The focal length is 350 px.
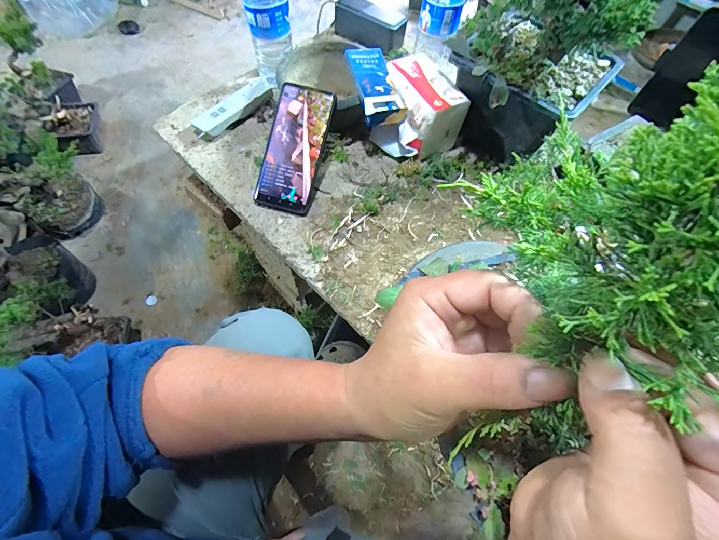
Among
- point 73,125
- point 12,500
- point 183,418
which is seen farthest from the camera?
point 73,125

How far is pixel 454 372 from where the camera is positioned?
16.2cm

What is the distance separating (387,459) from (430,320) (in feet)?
2.885

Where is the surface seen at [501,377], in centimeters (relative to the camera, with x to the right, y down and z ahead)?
(6.4, 4.9, 15.7)

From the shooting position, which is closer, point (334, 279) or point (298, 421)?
point (298, 421)

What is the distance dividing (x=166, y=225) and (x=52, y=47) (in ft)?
3.257

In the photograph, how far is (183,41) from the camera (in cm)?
156.8

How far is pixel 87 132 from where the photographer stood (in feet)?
4.276

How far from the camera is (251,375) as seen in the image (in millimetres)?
248

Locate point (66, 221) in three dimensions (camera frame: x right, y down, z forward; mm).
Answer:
(-959, -159, 1136)

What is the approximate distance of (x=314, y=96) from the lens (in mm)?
466

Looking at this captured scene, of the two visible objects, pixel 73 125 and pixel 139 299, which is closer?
pixel 139 299

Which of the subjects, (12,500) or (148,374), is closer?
(12,500)

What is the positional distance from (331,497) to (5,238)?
1359 mm

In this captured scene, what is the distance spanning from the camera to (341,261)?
44.7cm

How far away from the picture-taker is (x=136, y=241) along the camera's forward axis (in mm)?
1194

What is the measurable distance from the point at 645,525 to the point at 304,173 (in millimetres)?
444

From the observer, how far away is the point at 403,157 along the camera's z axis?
50.6cm

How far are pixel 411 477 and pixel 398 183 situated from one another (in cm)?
78.3

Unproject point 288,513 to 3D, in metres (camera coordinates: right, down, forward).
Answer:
(-0.182, 0.621, 0.887)

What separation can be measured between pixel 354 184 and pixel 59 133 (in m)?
1.418

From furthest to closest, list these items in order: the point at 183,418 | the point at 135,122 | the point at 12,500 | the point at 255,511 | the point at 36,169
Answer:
1. the point at 135,122
2. the point at 36,169
3. the point at 255,511
4. the point at 183,418
5. the point at 12,500

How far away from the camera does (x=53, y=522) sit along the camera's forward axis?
0.225 metres
